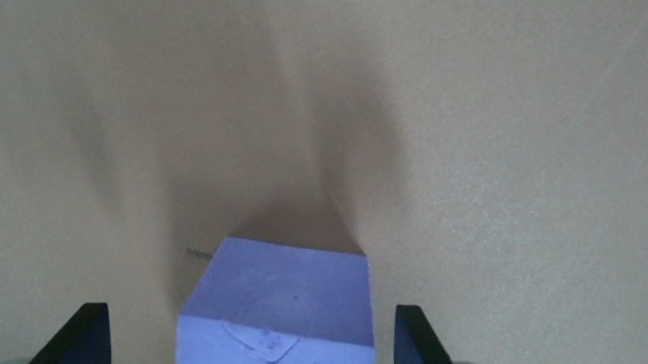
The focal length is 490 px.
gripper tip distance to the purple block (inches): 0.9
